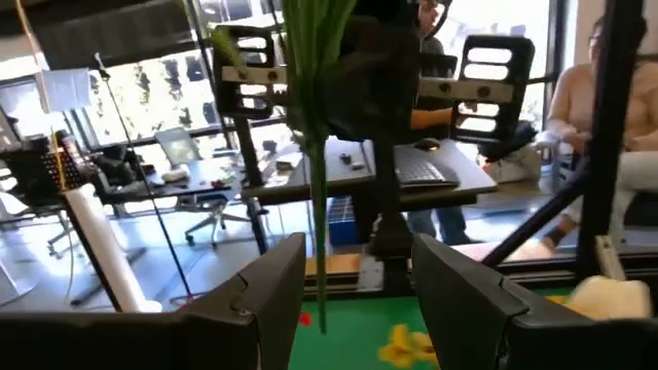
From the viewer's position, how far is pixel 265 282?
72 millimetres

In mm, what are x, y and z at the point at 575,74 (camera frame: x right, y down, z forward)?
(1163, -546, 1576)

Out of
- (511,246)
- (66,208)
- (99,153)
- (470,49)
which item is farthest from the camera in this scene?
(99,153)

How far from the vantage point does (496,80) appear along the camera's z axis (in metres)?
0.187

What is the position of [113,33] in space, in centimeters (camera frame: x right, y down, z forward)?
(-204.8, -145.4, 308.6)

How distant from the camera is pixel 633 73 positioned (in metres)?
0.477

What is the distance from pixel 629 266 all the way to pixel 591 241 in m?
0.121

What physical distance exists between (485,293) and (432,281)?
0.095ft

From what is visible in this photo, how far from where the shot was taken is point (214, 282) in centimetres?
237.3

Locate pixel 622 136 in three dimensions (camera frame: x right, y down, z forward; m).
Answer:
(0.458, -0.083, 0.519)

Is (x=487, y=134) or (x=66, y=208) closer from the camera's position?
(x=487, y=134)

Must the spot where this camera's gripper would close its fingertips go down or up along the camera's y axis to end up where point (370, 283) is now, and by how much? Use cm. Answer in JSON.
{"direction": "down", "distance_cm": 18.5}

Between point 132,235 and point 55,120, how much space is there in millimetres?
1231

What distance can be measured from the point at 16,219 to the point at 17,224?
6.1cm

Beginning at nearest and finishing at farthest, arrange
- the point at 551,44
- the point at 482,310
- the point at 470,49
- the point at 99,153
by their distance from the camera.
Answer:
the point at 482,310
the point at 470,49
the point at 99,153
the point at 551,44

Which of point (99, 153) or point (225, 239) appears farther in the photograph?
point (225, 239)

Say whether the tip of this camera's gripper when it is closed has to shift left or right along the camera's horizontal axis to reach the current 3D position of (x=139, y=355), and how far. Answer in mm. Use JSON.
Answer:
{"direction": "left", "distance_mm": 33}

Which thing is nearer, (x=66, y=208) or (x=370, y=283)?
(x=370, y=283)

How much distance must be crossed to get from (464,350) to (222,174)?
6.982ft

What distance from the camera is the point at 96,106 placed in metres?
3.304

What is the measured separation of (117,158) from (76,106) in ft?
3.676

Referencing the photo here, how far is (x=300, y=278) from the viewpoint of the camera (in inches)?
3.39

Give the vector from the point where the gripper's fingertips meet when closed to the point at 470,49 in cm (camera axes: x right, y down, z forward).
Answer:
(6.5, -9.4, 7.0)

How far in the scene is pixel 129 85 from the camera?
3.275 meters

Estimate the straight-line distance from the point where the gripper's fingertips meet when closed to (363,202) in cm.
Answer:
87.1

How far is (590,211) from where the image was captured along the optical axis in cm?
58.2

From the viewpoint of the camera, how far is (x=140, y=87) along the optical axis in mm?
3280
